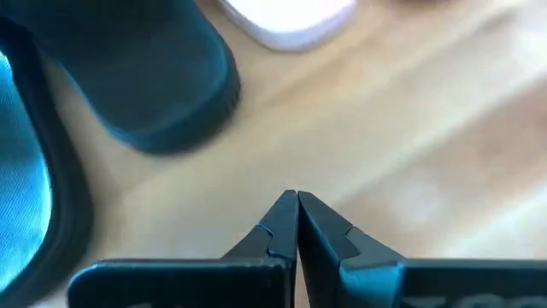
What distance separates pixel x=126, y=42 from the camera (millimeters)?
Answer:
Its depth is about 159 millimeters.
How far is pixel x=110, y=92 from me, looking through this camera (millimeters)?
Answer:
Around 150 millimeters.
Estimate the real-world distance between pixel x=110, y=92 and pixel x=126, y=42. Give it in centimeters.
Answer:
Estimated: 3 centimeters.
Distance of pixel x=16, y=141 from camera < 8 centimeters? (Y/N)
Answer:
N
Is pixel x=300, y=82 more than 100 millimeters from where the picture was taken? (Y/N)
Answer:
Y
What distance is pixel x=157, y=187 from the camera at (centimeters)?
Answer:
Roughly 15 centimeters.
